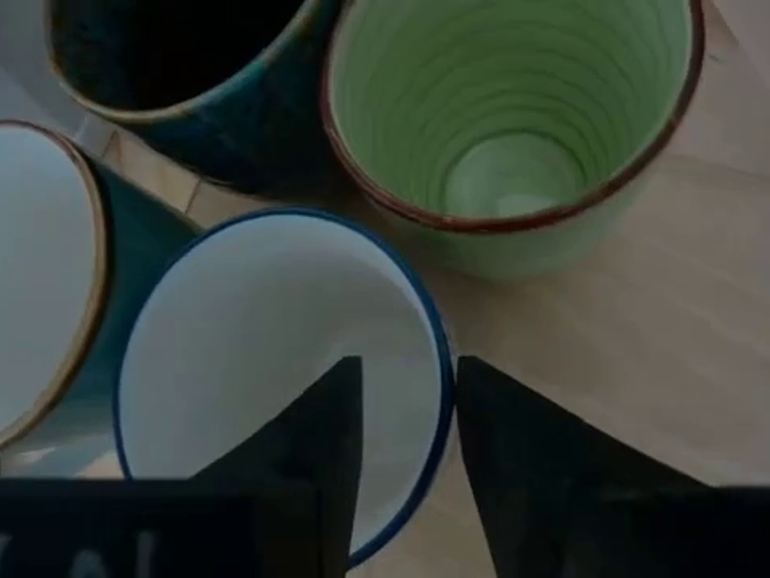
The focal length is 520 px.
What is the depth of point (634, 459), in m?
0.06
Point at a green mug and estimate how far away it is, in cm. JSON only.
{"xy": [504, 119], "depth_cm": 20.3}
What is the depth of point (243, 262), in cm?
13.0
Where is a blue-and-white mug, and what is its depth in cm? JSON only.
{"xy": [275, 344], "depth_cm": 14.7}
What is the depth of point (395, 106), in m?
0.17
